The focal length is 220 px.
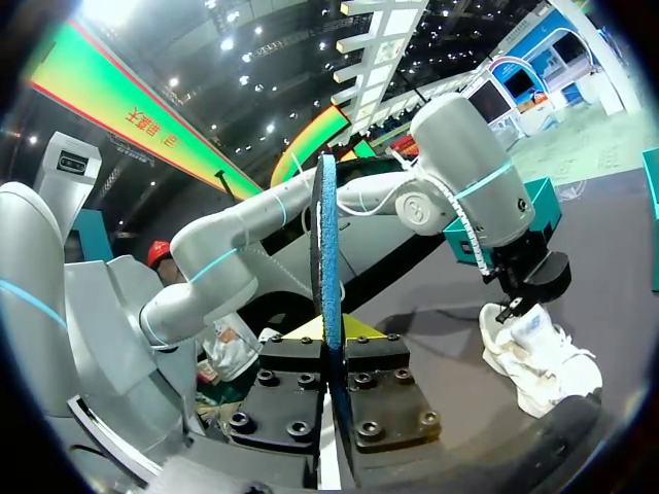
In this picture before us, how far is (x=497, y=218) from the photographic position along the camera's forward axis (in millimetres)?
189

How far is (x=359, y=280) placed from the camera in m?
2.717

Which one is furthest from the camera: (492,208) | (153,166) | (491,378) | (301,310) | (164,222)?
(164,222)

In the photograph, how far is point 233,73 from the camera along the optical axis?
3775 millimetres

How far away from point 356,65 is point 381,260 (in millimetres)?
6111

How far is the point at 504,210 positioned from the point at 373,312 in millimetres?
769

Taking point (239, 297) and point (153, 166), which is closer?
point (239, 297)

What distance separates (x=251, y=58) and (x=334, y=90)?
309.6cm

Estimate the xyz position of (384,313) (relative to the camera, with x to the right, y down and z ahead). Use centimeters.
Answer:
(19.5, 29.6, 79.9)

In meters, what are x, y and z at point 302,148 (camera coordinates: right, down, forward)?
(-0.978, -2.698, 6.220)

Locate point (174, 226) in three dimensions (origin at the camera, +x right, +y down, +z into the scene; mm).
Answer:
(-4903, -321, 5403)

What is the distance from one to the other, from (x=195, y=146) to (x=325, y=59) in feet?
14.634

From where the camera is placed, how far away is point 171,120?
12.465 feet

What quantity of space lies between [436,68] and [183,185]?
974.2 cm

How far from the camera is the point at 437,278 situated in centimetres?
76.3

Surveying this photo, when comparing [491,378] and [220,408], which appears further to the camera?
[220,408]

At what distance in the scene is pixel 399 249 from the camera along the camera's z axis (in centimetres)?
274.8

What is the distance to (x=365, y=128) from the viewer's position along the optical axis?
6.887 metres

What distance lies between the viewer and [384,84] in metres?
6.120

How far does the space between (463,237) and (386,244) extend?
2.107 metres

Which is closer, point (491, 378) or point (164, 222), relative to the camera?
point (491, 378)

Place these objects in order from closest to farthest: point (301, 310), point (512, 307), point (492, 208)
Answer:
point (492, 208) < point (512, 307) < point (301, 310)

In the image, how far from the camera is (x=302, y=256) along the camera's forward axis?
2.619m
